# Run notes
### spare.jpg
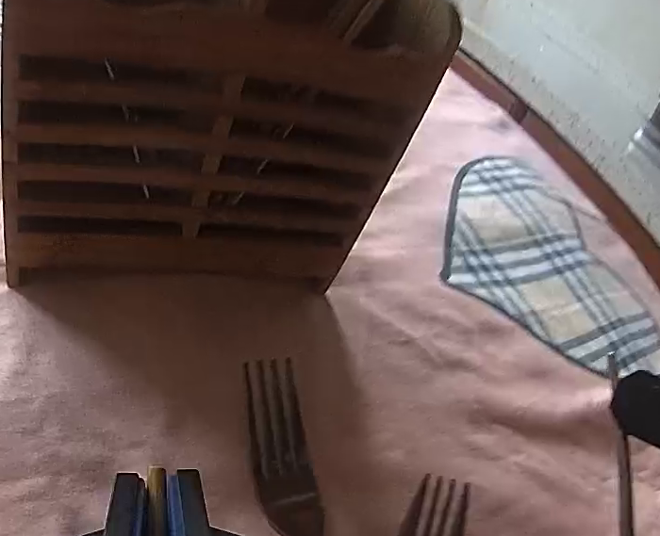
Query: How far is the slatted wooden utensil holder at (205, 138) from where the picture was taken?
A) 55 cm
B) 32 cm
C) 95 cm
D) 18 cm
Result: D
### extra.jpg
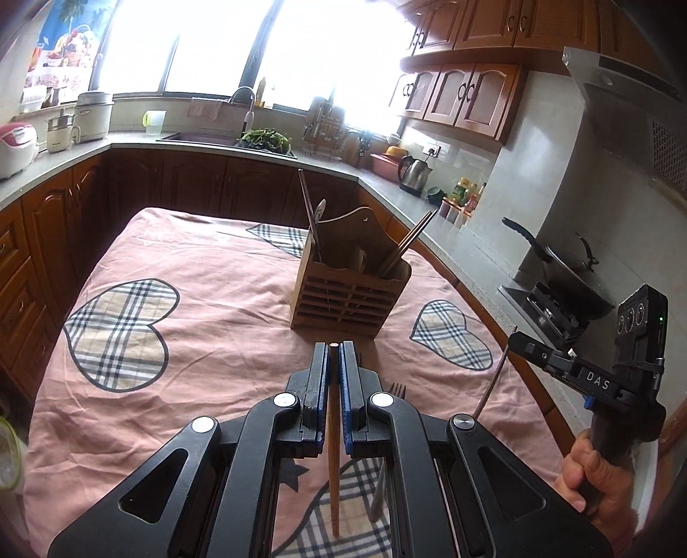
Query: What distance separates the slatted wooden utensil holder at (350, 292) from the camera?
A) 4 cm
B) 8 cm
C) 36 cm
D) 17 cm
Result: C
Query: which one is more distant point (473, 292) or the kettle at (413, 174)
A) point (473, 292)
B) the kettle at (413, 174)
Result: B
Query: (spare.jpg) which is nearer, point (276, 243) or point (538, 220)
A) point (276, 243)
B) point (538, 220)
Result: A
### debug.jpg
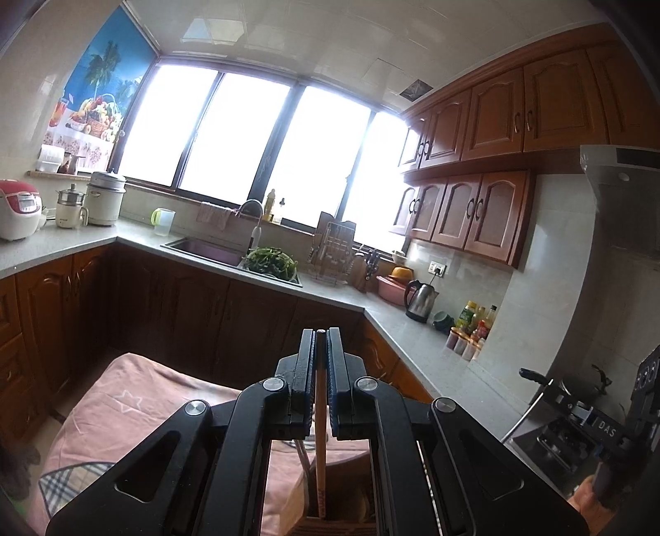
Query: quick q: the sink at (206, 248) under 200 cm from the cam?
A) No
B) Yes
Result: B
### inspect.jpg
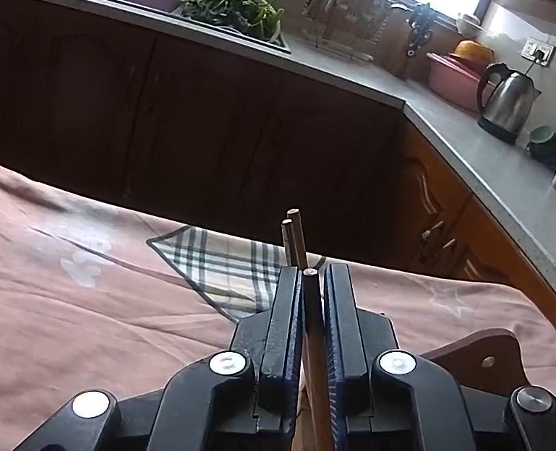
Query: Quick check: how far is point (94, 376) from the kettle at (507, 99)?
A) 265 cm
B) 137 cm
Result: B
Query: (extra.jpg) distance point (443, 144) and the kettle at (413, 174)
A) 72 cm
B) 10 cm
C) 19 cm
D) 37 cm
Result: D
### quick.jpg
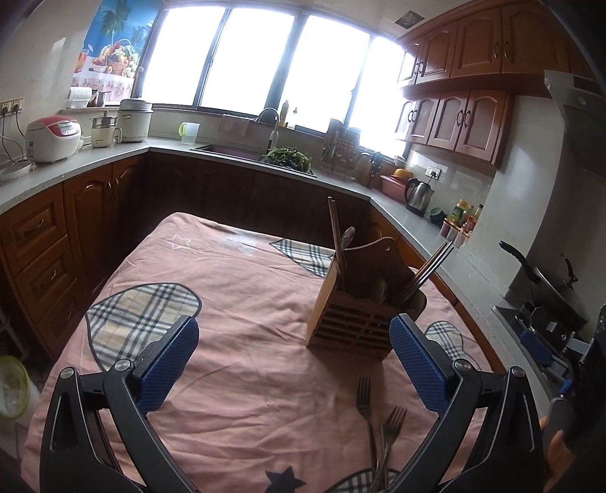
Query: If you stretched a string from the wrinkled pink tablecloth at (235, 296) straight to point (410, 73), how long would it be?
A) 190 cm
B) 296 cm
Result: A
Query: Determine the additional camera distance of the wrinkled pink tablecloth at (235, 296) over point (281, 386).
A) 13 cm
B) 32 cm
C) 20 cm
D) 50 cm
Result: A
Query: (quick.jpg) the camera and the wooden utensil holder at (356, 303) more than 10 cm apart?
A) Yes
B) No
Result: A
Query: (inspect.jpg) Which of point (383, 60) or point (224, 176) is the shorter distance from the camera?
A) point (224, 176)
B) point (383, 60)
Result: A
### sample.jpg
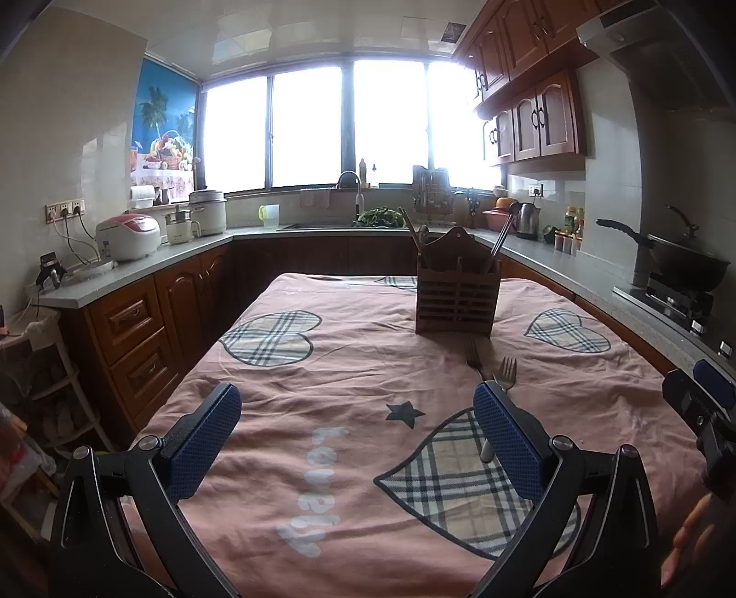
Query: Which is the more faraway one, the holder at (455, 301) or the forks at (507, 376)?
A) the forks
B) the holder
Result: B
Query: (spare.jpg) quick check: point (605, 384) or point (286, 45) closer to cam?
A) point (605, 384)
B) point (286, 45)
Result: B
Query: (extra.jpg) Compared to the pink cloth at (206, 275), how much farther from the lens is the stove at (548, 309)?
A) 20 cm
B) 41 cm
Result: A
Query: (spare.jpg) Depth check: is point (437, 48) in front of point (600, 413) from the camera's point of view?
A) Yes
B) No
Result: A
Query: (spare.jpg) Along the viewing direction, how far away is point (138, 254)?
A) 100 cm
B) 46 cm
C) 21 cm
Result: C
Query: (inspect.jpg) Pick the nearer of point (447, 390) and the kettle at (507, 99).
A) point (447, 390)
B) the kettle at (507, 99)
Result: A
